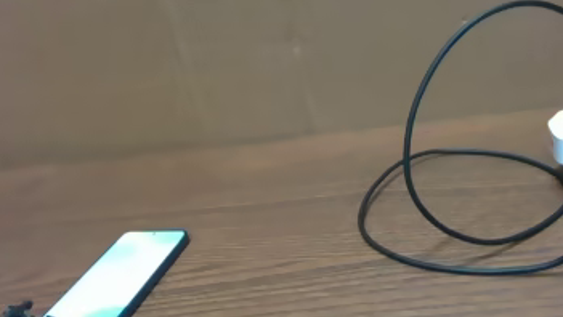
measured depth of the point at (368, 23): 57.8 cm
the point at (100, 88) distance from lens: 71.8 cm
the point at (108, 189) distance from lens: 65.2 cm
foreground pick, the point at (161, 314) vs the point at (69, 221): The point at (161, 314)
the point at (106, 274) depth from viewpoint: 46.4 cm
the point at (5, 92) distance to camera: 76.8 cm
